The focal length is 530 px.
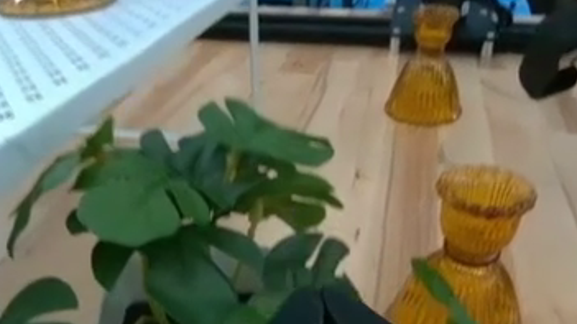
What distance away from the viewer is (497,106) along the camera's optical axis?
0.54 meters

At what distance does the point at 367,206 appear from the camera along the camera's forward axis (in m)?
0.38

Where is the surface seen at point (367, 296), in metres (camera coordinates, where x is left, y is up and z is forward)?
(-0.044, -0.076, 0.296)

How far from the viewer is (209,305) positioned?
14.1cm

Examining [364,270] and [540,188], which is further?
[540,188]

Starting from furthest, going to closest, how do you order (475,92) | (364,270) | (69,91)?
(475,92), (364,270), (69,91)

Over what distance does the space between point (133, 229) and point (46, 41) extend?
15.3 cm

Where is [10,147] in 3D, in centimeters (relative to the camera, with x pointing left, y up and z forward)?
(8.4, 0.4, 15.9)

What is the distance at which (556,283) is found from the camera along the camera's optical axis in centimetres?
30.4

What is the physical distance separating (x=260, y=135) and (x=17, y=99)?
87mm

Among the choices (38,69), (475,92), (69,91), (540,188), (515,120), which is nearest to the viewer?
(69,91)

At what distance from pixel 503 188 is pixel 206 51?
543 millimetres

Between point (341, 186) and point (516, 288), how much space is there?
0.483 feet

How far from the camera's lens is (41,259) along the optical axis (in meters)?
0.34

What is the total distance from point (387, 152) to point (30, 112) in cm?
32.3

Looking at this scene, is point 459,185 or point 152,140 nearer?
point 152,140

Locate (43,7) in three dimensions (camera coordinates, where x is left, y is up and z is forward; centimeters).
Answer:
(13.2, 8.3, 29.3)

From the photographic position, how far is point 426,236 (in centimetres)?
34.7

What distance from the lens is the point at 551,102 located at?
1.770ft

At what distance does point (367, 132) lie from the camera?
48.7 centimetres

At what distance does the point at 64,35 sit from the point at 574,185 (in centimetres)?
35.8

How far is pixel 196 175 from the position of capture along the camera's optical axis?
0.623 ft

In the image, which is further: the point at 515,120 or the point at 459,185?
the point at 515,120
